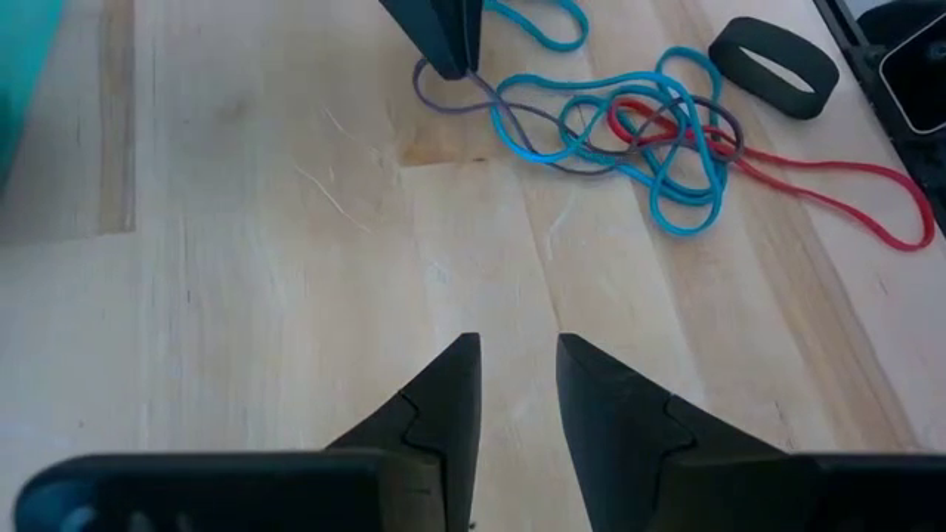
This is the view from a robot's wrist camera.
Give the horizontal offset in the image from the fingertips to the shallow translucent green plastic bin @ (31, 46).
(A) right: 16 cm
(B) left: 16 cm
B
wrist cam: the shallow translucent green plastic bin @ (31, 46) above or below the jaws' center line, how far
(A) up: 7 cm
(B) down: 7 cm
A
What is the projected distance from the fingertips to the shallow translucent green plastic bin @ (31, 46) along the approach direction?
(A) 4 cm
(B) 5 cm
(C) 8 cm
C
